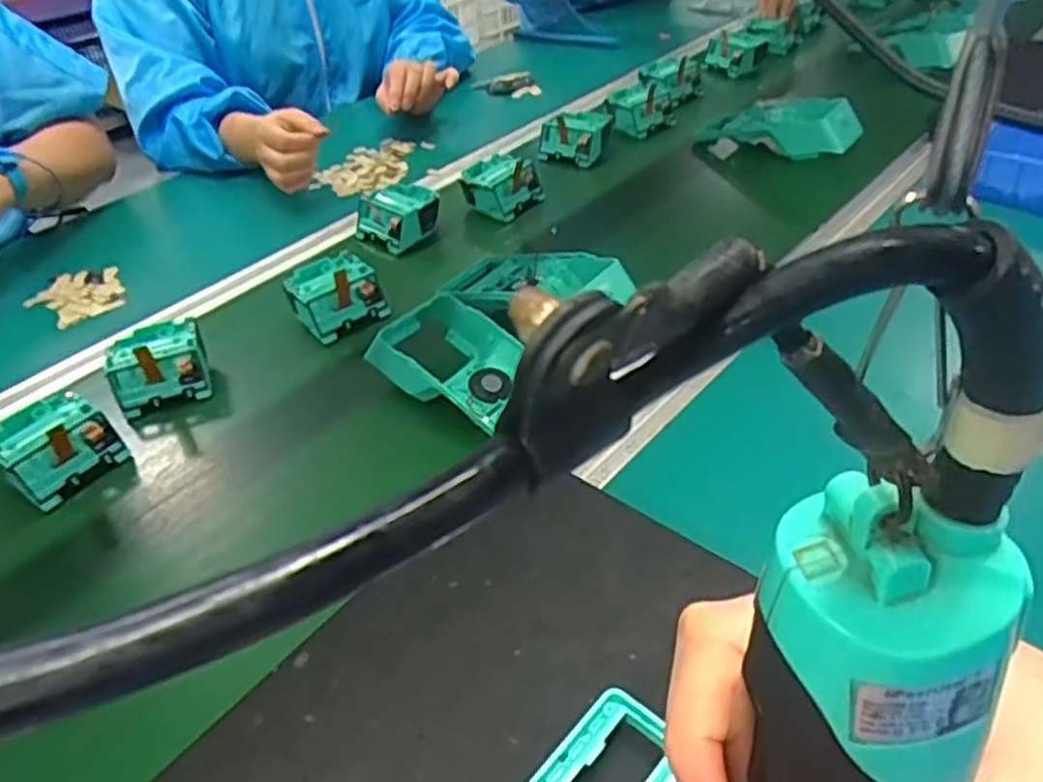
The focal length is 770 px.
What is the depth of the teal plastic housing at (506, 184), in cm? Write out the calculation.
Endpoints: (466, 201), (537, 172)
Real span ~ 8.8 cm
Span in pixels = sqrt((537 - 466)**2 + (201 - 172)**2) = 77 px
Depth = focal length * real span / span in pixels = 770 * 8.8 / 77 = 88.0 cm
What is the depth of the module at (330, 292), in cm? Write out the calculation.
Endpoints: (294, 314), (377, 275)
Real span ~ 8.5 cm
Span in pixels = sqrt((377 - 294)**2 + (314 - 275)**2) = 92 px
Depth = focal length * real span / span in pixels = 770 * 8.5 / 92 = 71.1 cm
